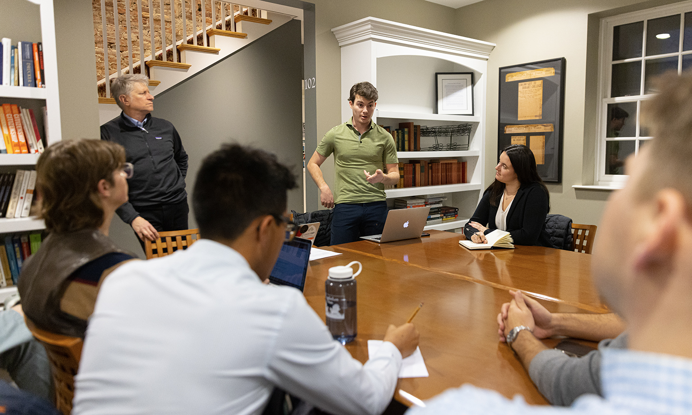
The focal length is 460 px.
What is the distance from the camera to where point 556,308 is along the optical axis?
1582 mm

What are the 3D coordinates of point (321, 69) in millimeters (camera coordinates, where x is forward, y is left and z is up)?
(4266, 226, 1290)

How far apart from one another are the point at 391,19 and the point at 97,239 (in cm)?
427

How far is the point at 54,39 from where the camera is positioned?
2457 millimetres

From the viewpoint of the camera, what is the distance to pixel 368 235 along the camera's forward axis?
3.25 metres

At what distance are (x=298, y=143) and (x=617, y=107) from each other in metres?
3.40

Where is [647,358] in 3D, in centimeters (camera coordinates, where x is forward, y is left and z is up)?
(45, -30, -15)

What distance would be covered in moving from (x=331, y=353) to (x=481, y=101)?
4.66m

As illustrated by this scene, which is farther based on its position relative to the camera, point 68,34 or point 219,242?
point 68,34

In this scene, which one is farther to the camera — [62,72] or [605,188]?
[605,188]

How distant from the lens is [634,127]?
431 cm

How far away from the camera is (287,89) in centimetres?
543

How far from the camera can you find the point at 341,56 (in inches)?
173

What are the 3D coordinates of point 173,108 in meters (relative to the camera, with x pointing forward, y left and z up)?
(4.77, 1.80, 1.03)

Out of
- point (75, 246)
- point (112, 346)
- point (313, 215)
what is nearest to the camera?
point (112, 346)

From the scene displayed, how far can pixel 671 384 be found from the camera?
0.43 m

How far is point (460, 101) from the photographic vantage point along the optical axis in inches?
200

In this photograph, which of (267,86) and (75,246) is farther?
(267,86)

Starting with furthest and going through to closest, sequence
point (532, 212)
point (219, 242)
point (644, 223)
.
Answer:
point (532, 212) > point (219, 242) > point (644, 223)

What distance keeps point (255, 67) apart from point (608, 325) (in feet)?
15.2

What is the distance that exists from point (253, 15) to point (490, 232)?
130 inches

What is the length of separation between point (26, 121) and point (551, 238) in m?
3.16

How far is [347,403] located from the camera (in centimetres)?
89
